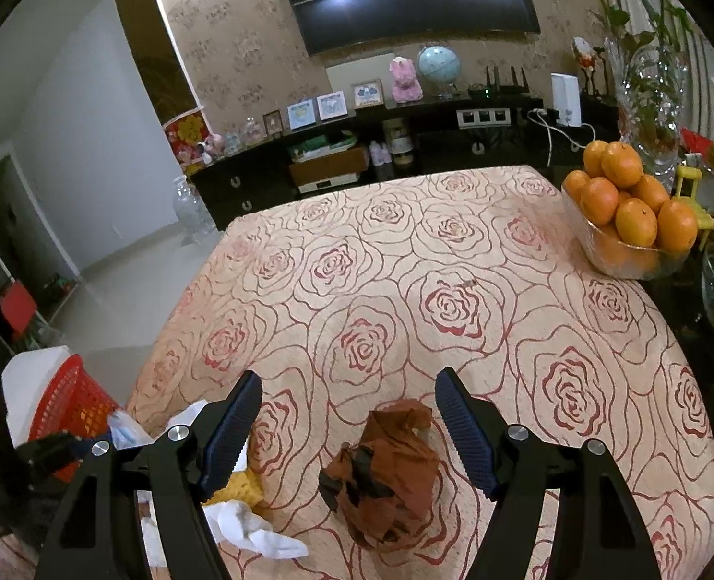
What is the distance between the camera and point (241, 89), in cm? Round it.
133 centimetres
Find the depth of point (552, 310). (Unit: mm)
239 millimetres
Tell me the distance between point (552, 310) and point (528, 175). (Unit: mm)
328 millimetres
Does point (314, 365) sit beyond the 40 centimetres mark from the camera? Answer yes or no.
no
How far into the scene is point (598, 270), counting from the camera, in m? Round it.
0.25 metres
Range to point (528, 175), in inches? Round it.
17 inches
